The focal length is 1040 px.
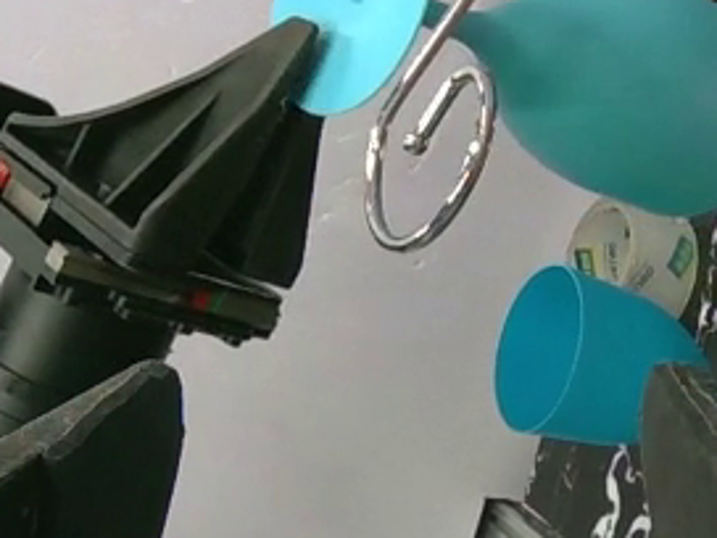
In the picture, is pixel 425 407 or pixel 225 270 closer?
pixel 225 270

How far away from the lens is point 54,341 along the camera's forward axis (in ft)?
1.044

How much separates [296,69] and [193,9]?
45.6cm

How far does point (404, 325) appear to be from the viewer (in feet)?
2.621

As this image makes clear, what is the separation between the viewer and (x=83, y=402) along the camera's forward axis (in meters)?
0.127

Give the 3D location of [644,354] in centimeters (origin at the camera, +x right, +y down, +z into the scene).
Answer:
(13.4, 4.0, 47.6)

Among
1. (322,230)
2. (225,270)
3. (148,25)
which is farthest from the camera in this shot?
(322,230)

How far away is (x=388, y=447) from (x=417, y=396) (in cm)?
4.5

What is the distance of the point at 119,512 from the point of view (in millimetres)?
125

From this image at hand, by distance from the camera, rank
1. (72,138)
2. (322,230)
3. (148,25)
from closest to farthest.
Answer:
(72,138) < (148,25) < (322,230)

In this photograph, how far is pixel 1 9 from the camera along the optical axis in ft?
2.290

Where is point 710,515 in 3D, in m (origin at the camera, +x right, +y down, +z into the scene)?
(0.037, 0.026, 0.107)

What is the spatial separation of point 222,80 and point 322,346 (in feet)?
1.596

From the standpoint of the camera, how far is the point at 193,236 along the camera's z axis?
0.974 ft

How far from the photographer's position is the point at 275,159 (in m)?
0.310

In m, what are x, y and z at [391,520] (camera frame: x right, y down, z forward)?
(0.027, 0.198, 0.819)

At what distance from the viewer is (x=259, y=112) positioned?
29.6 centimetres

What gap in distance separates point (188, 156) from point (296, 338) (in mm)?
473

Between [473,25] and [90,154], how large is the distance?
0.125 m

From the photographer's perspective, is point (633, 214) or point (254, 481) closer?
point (633, 214)

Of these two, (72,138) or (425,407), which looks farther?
(425,407)

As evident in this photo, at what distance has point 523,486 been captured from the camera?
33.35 inches

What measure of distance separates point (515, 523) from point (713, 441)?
723 mm
